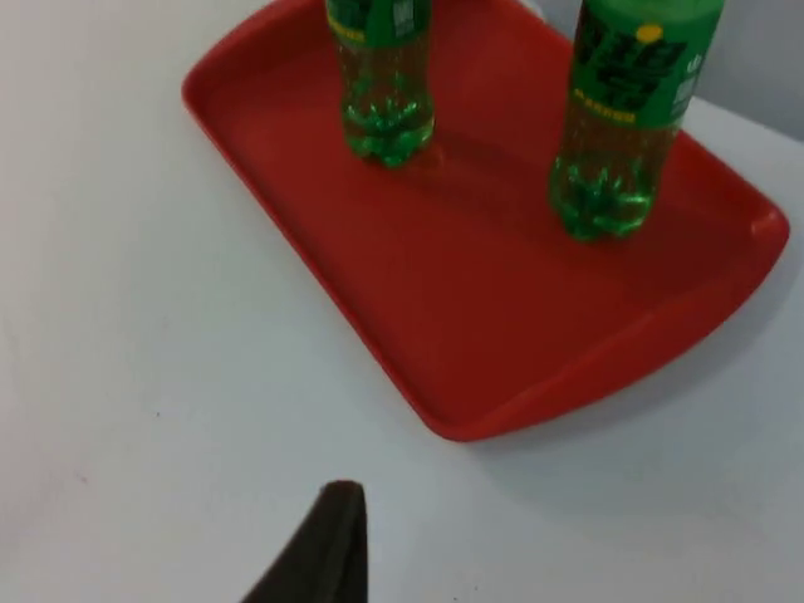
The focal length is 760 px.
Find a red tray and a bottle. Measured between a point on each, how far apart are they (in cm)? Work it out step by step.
Red tray: at (504, 325), depth ≈ 43.9 cm
Bottle: at (641, 49), depth ≈ 35.2 cm
Gap in the image plane ≈ 13.6 cm
Depth gap = 43.9 - 35.2 = 8.7 cm
Total distance = sqrt(gap in the image plane^2 + depth gap^2) = sqrt(13.6^2 + 8.7^2) = 16.1 cm
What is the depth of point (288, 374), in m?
0.432
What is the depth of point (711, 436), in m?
0.401
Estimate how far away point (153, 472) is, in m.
0.404
